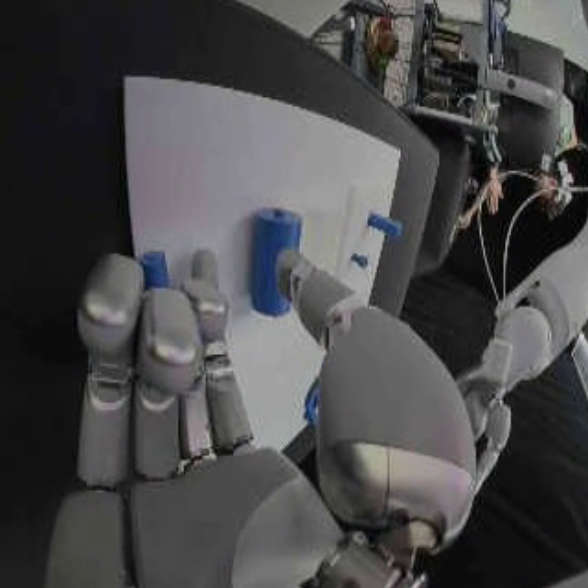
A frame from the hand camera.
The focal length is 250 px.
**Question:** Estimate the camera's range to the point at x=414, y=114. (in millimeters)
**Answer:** 1045 mm

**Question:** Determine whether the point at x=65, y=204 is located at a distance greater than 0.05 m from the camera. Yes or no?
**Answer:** yes

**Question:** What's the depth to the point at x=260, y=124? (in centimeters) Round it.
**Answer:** 14 cm

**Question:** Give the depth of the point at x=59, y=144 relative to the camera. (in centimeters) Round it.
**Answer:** 7 cm

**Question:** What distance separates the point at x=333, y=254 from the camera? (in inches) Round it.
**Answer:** 11 in

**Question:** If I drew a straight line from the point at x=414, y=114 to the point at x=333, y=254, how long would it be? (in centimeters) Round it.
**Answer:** 117 cm

